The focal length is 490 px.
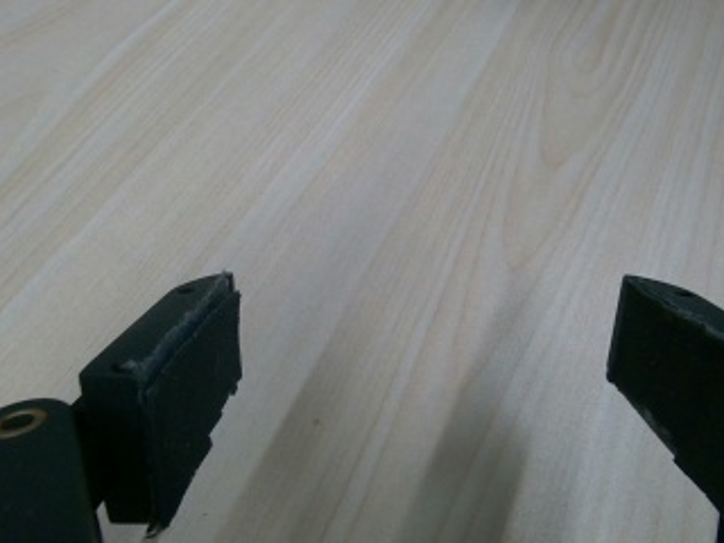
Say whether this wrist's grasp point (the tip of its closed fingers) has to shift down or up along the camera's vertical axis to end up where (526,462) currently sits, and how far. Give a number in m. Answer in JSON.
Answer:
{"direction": "down", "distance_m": 0.041}

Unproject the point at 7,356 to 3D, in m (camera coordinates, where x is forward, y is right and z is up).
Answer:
(0.132, -0.093, -0.022)

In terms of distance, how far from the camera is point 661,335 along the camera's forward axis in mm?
78

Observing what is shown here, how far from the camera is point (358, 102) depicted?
17.5 cm

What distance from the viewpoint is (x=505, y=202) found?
15.7 centimetres

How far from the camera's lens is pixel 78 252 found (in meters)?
0.15

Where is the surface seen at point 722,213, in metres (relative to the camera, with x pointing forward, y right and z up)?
(0.157, 0.120, 0.019)

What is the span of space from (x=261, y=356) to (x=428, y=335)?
0.150 feet

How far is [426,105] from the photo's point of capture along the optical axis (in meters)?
0.17

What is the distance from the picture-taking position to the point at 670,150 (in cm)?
16.9

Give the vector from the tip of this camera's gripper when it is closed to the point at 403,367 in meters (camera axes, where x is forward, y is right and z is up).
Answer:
(0.019, -0.003, -0.018)

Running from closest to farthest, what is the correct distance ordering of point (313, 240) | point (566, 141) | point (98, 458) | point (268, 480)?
point (98, 458) → point (268, 480) → point (313, 240) → point (566, 141)

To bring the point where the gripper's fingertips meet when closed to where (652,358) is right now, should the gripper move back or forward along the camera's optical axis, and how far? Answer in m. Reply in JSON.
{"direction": "back", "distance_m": 0.032}

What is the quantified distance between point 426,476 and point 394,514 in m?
0.01

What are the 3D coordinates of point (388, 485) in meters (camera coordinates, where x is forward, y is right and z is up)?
(0.119, 0.006, -0.052)

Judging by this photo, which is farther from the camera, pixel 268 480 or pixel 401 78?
pixel 401 78

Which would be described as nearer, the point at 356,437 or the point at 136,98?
the point at 356,437

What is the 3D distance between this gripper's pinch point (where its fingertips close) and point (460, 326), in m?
0.03

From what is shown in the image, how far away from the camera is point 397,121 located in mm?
171

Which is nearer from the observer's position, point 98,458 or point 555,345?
point 98,458

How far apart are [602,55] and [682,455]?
0.551ft

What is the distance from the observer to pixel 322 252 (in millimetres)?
147

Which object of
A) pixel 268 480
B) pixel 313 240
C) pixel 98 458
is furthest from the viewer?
pixel 313 240

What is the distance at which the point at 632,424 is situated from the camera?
12.6 cm

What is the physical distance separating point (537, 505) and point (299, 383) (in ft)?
0.22

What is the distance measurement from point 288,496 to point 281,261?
0.06 meters

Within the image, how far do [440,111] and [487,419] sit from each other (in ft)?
0.35
